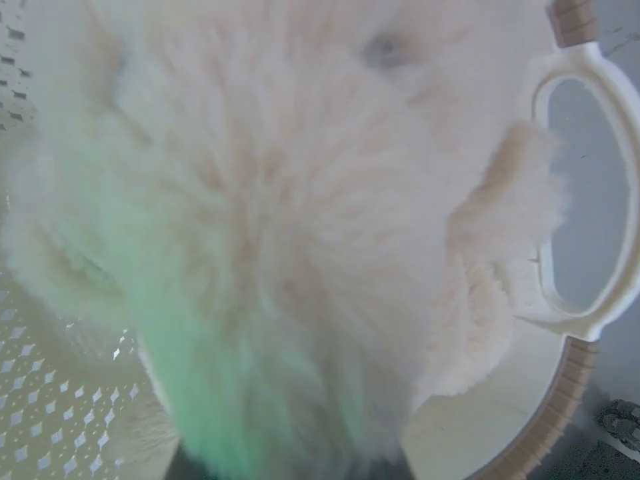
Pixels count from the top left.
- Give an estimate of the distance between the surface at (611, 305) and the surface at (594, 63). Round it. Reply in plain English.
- Roughly 8 cm in a straight line.
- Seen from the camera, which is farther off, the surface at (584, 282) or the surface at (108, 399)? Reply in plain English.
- Looks like the surface at (584, 282).
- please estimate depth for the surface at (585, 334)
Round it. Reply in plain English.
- It's 13 cm away.
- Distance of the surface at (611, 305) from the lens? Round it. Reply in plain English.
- That's 12 cm.
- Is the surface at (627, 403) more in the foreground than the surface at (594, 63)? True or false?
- False.
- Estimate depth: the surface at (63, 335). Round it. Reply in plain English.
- 21 cm.
